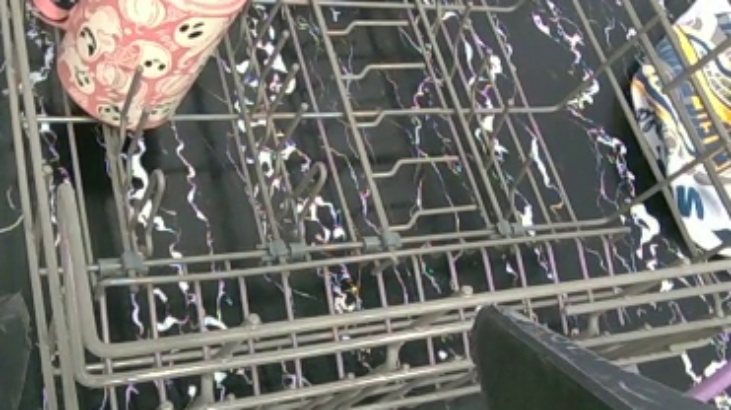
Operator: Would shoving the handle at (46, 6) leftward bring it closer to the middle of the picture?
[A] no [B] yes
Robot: [A]
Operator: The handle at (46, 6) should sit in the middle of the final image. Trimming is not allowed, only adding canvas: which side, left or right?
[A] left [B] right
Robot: [A]
